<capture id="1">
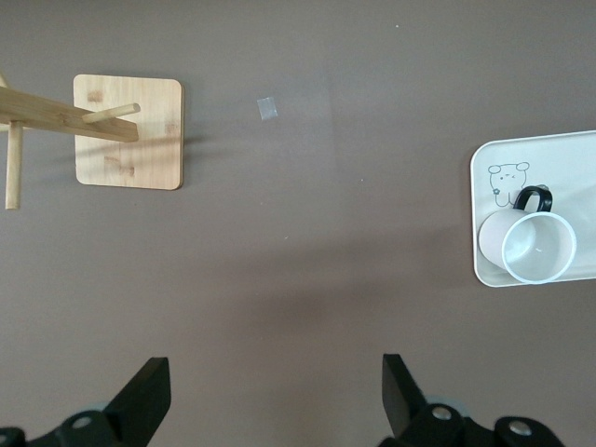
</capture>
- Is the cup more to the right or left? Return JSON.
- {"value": "right"}
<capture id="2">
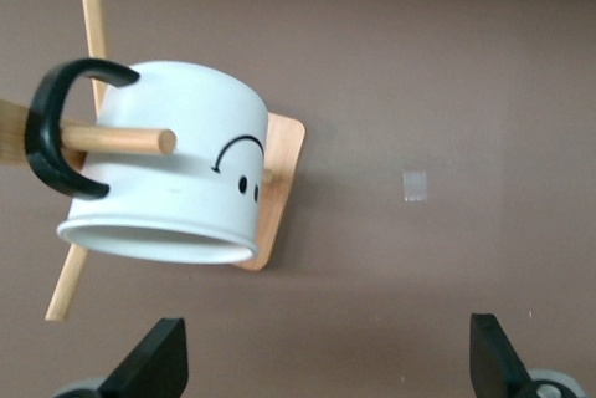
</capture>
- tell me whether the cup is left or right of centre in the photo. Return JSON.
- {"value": "left"}
